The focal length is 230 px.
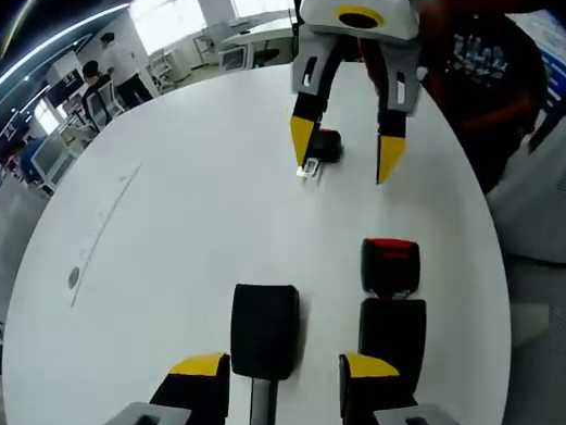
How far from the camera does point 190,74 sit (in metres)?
3.32

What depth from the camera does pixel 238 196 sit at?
27.1 centimetres

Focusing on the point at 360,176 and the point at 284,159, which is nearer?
the point at 360,176

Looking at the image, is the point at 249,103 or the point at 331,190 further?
the point at 249,103

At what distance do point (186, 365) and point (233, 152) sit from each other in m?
0.30

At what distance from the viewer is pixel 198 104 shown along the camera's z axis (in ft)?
1.66

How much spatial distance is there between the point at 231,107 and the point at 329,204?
13.10 inches

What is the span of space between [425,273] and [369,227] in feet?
0.23

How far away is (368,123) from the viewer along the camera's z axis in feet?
1.05

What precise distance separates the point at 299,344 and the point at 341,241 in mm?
100

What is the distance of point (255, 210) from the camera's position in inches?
9.94

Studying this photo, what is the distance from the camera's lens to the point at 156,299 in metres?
0.21

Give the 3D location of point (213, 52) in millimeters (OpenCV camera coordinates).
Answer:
(-1106, -2681, 3022)

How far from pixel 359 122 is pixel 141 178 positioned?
0.37m

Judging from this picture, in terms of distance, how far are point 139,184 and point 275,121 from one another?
0.836 ft

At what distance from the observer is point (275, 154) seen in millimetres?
306

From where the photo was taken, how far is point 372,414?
0.142 feet

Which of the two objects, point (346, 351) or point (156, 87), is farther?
point (156, 87)

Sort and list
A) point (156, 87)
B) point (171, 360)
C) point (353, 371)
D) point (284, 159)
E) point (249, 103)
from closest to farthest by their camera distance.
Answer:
point (353, 371) < point (171, 360) < point (284, 159) < point (249, 103) < point (156, 87)

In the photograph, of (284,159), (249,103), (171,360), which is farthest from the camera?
(249,103)

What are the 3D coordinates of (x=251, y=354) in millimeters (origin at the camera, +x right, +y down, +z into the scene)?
(-23, 101, 141)

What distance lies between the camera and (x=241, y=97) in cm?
46.5

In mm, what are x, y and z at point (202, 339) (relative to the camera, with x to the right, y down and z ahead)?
(-73, 112, 175)
